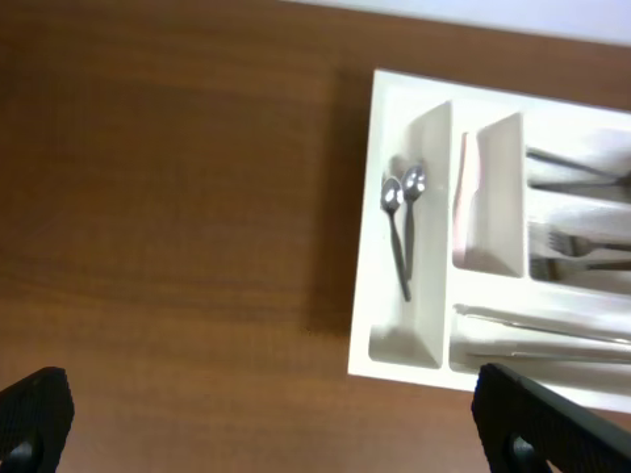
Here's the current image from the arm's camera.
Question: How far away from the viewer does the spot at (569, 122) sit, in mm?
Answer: 514 millimeters.

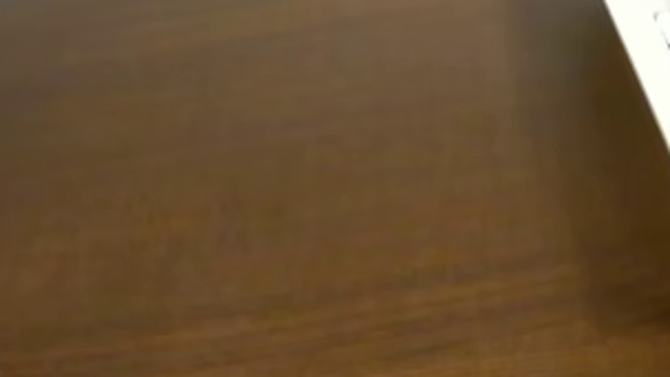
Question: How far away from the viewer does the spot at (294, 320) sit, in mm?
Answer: 303 millimeters.

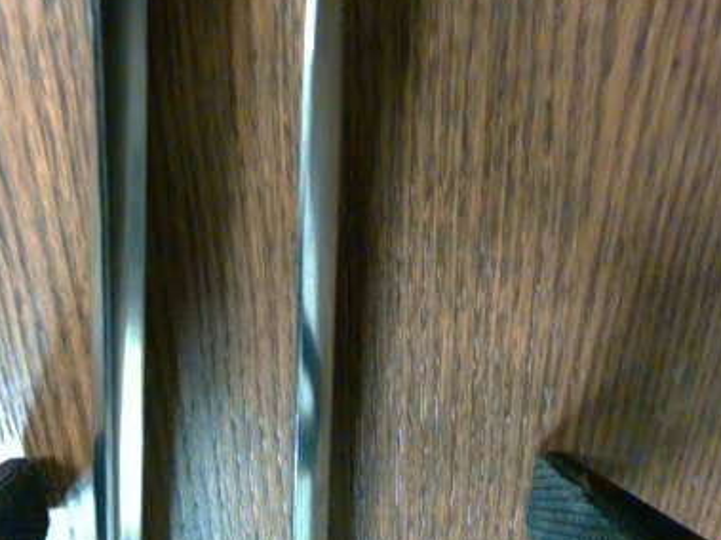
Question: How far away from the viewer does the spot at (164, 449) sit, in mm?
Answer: 93 millimeters.

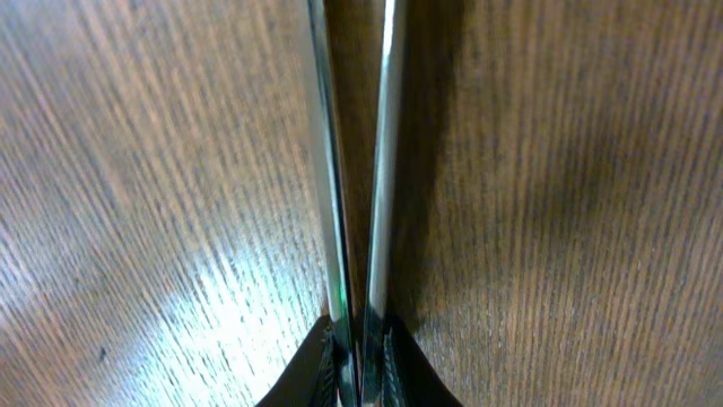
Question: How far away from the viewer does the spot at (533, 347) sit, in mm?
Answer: 99 millimeters.

